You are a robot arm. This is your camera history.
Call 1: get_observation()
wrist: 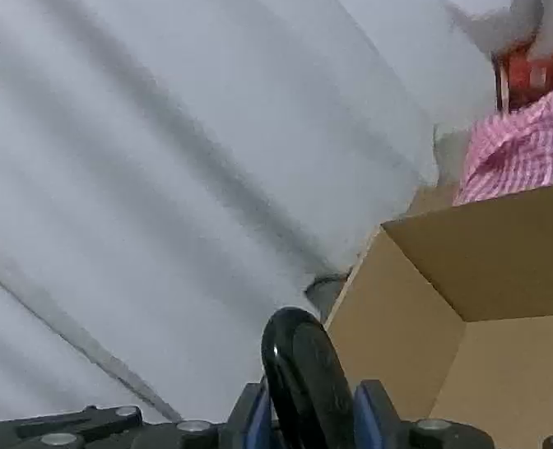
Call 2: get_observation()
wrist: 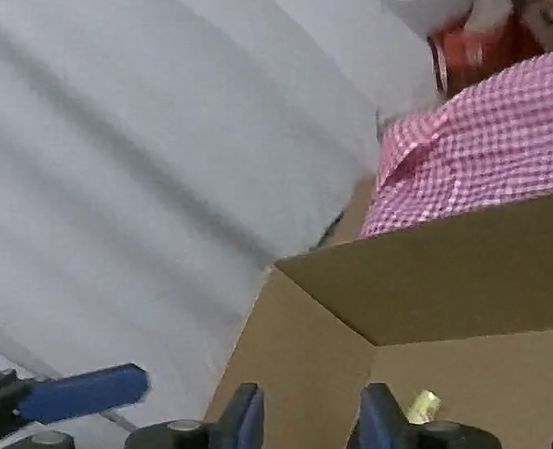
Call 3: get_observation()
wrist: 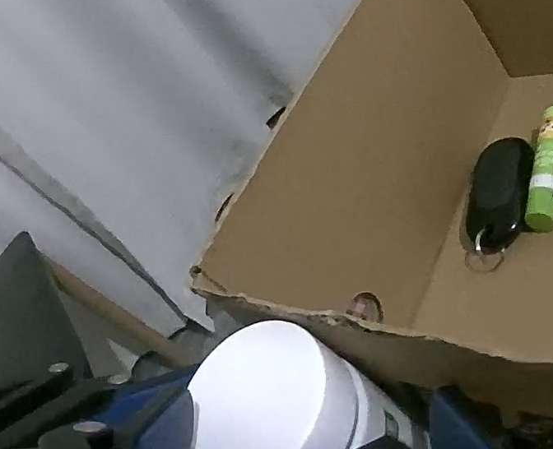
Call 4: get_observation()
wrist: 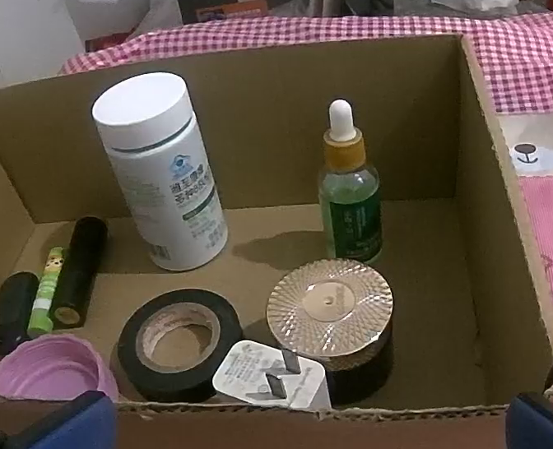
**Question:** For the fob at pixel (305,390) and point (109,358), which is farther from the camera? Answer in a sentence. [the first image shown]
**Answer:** Comparing how far the fob at pixel (305,390) and point (109,358) are from the camera, the farther is point (109,358).

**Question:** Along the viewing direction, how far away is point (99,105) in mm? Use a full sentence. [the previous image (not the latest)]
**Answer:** The distance from the camera to point (99,105) comes out to 1124 millimeters.

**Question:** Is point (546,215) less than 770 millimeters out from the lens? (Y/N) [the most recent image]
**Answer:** Y

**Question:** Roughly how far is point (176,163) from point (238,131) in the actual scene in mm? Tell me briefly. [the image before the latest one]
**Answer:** distance from point (176,163) to point (238,131) is roughly 170 millimeters

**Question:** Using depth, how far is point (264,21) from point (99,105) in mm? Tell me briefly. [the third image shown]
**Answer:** Going straight from point (264,21) to point (99,105) covers 439 millimeters.

